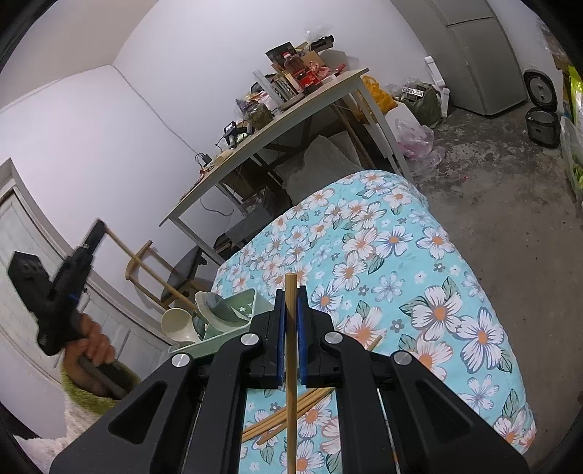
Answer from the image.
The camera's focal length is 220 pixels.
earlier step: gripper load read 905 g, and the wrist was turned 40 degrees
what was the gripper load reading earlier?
the gripper load read 905 g.
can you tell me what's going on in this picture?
two black grippers, one held by a person's hand, are working with thin sticks around a cloth-covered table in a cluttered room with a workbench behind.
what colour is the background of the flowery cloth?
it's light blue.
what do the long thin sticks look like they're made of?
wood or bamboo
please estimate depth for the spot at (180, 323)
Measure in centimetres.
33.2 centimetres
